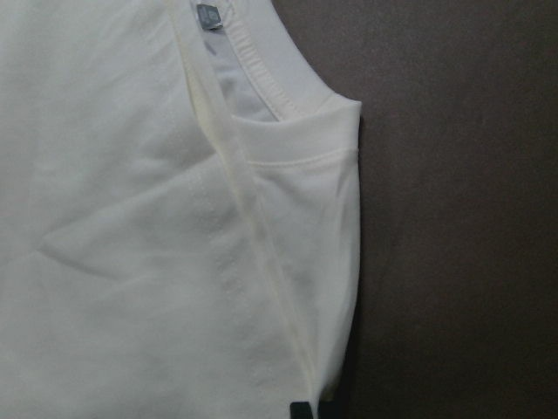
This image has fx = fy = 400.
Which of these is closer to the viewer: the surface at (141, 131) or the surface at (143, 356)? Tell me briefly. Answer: the surface at (143, 356)
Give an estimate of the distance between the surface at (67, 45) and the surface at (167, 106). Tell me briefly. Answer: Approximately 84 mm.
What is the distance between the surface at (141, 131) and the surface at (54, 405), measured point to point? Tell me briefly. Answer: Somewhere around 140 mm.
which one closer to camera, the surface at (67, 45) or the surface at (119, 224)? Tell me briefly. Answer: the surface at (119, 224)
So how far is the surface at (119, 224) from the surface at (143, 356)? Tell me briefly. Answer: Somewhere around 65 mm.
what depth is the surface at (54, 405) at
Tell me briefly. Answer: Maybe 190 mm.
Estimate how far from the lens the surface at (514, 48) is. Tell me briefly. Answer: Approximately 171 mm.
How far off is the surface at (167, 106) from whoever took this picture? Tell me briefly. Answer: Close to 211 mm.
